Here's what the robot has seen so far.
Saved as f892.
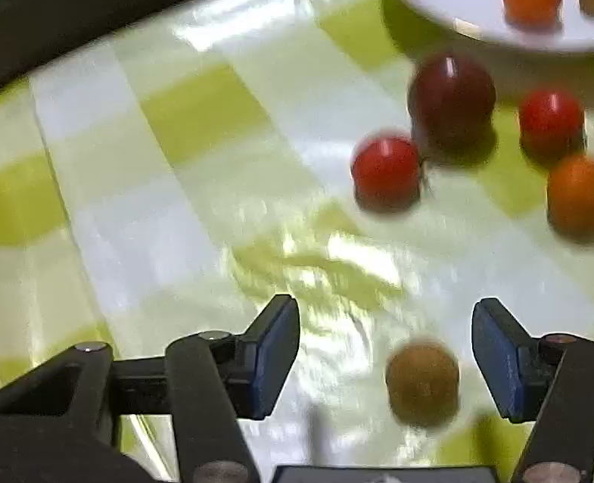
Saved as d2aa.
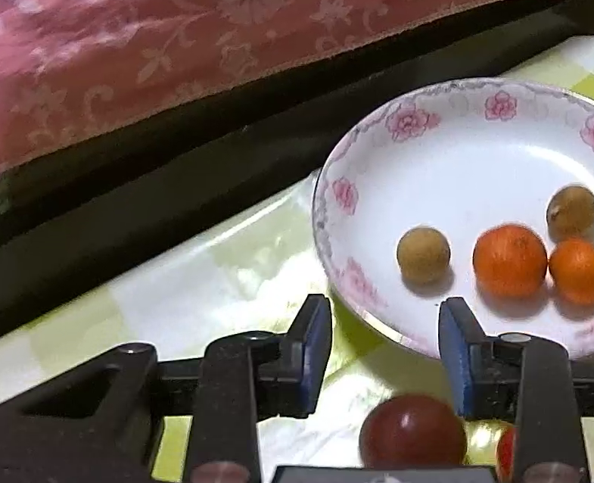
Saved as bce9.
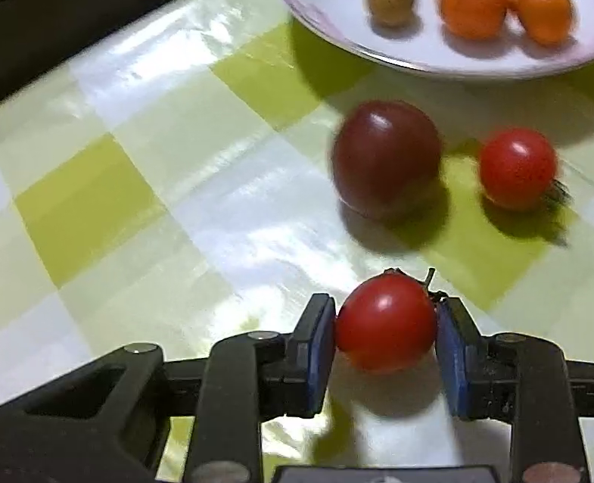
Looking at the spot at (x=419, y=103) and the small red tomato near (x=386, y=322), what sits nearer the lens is the small red tomato near (x=386, y=322).
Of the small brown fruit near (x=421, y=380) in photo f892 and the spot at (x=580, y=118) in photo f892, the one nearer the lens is the small brown fruit near (x=421, y=380) in photo f892.
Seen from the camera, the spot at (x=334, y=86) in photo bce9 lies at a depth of 0.242 metres.
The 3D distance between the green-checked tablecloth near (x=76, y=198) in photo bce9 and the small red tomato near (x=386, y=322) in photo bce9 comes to 0.151 metres.
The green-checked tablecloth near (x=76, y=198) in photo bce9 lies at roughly 0.227 metres from the camera.
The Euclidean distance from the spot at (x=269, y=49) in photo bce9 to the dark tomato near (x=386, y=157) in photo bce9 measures 0.110 metres.
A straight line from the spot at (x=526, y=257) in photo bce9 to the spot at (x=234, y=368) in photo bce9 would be 0.129 metres long.
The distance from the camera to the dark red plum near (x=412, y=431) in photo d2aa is 0.189 metres.
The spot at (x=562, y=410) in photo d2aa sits 0.074 metres from the camera.
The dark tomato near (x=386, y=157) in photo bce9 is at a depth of 0.179 metres.
